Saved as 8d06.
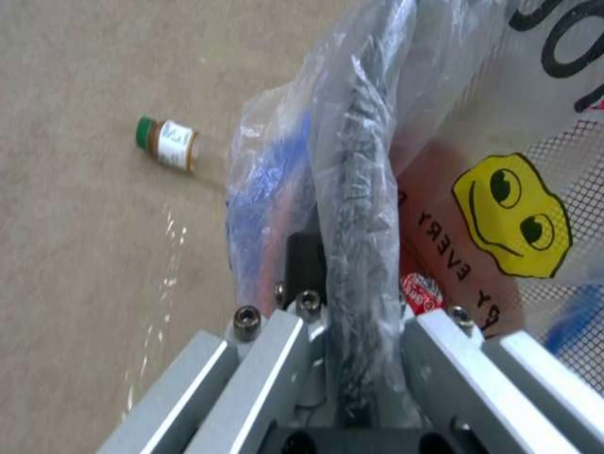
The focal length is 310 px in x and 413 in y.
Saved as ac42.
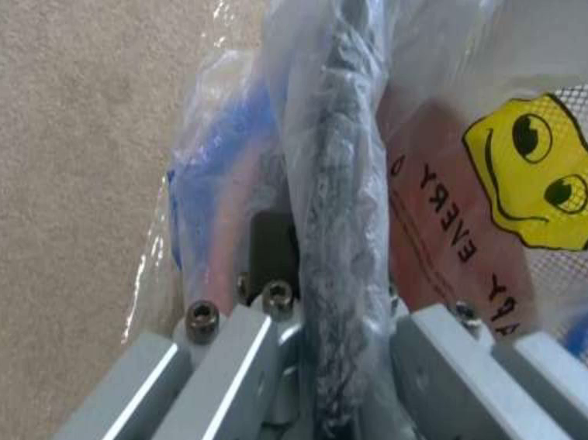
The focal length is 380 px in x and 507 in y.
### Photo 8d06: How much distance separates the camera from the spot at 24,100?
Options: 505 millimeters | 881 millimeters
505 millimeters

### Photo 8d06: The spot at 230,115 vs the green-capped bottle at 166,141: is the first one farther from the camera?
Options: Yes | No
Yes

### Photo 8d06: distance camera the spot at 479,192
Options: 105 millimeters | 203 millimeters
203 millimeters

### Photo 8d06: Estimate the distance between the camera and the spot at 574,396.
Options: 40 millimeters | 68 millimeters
68 millimeters

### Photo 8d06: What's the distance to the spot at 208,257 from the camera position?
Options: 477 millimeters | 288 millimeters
477 millimeters

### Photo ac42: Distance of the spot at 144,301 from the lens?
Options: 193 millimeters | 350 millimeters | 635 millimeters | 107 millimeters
350 millimeters

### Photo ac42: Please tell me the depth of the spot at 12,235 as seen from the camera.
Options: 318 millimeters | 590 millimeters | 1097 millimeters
318 millimeters

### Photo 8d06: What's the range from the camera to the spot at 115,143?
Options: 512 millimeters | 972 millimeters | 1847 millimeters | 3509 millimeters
512 millimeters

